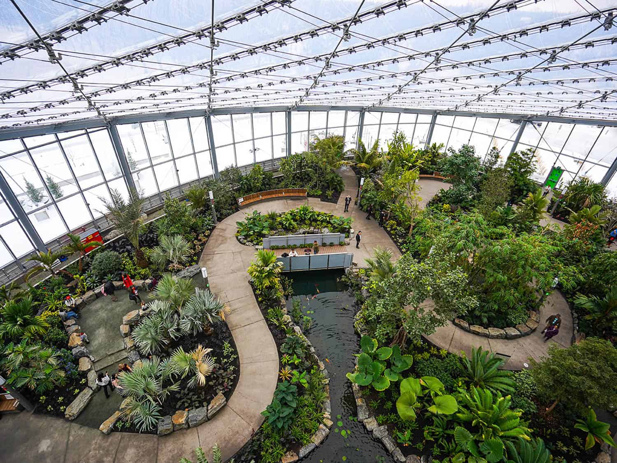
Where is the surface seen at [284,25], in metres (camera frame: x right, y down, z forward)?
(-0.52, -4.54, 6.27)

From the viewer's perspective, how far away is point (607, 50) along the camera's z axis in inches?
269

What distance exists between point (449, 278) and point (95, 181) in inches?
588

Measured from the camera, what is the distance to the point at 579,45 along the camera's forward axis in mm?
6887

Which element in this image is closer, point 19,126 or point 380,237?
point 19,126

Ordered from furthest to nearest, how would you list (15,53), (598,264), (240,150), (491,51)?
(240,150)
(598,264)
(491,51)
(15,53)

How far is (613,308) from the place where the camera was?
8.90m

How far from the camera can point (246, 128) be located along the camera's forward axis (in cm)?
1834

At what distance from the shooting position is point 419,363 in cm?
834

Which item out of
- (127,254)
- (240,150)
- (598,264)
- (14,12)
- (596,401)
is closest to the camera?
(14,12)

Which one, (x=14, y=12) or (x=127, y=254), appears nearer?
(x=14, y=12)

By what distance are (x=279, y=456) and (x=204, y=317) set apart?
4.27 metres

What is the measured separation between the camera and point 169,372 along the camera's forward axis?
754 centimetres

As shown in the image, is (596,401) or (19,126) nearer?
(596,401)

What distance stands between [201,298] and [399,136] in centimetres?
1562

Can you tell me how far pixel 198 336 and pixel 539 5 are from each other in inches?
465

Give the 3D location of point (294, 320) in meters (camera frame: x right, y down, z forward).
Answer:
(-0.48, 3.10, 9.91)

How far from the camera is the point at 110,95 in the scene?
8.44m

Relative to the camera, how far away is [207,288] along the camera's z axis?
382 inches

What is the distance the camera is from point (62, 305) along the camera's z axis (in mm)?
9695

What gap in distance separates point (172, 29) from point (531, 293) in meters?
12.7

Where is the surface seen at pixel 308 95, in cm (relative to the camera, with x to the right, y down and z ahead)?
(-1, -698, 1466)

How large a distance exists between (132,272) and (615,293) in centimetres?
1656
